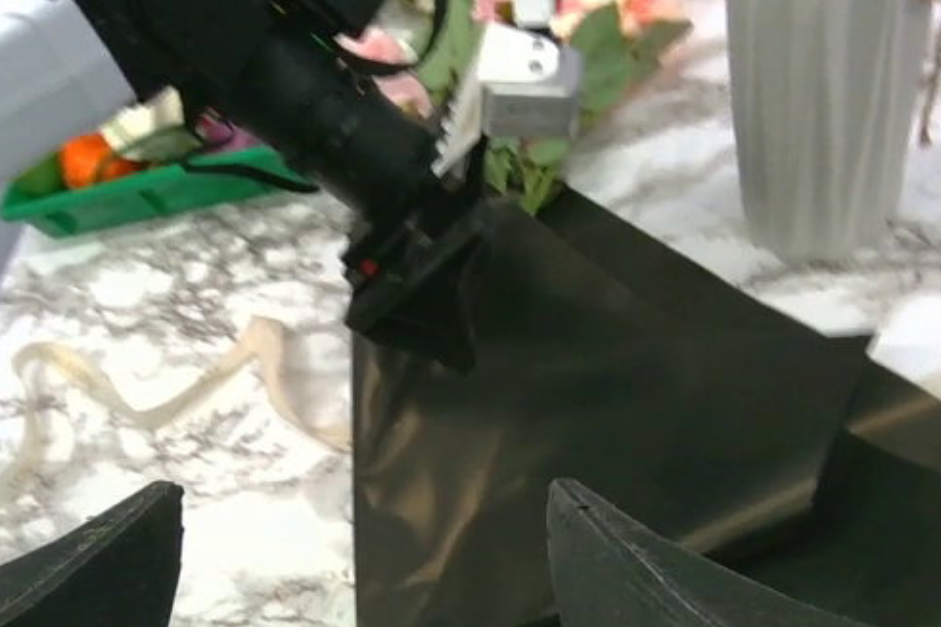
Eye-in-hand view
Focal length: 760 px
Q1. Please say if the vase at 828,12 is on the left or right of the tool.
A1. right

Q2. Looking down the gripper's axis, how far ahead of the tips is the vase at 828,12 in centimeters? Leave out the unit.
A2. 22.4

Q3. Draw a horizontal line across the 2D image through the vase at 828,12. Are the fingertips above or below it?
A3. below

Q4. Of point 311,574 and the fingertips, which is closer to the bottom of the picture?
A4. point 311,574

